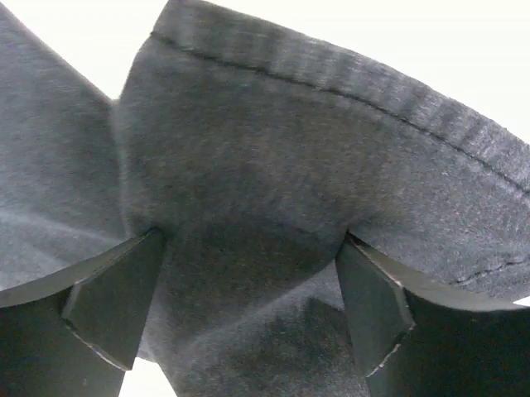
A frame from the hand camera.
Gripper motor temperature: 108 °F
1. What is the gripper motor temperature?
The gripper motor temperature is 108 °F.
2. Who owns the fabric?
The photo can't tell me who owns it.
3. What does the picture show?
A close-up of dark grey fabric with a stitched edge, lying on a white surface between two dark gripper fingers.
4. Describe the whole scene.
Dark grey, slightly faded cloth fills most of the view, with a stitched edge running along the top and folds in the material. Two dark gripper fingers reach in from the lower left and lower right. A bright white surface shows around the cloth.
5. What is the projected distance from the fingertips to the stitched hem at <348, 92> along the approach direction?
1.7 centimeters forward.
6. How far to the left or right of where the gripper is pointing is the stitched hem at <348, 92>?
Looks like 3.5 centimeters right.
